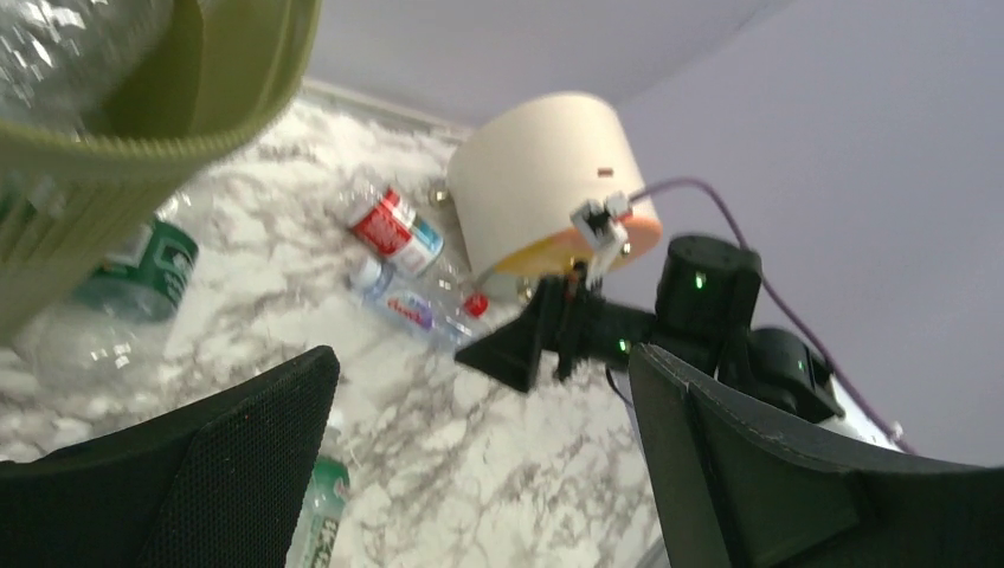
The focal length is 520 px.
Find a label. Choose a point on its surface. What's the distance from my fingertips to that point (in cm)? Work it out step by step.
Where the fingertips would meet: pixel (481, 354), depth ≈ 14.9 cm
Label: pixel (392, 230), depth ≈ 55.5 cm
Ahead = object depth − fingertip depth = 55.5 − 14.9 = 40.6 cm
Right of the fingertips ≈ -11.6 cm
Down from the fingertips ≈ -8.4 cm
Distance = √(ahead² + right² + down²) = √(40.6² + (-11.6)² + (-8.4)²) = 43.1 cm
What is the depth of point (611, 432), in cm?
86.5
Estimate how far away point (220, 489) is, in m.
0.089
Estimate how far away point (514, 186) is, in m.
0.581
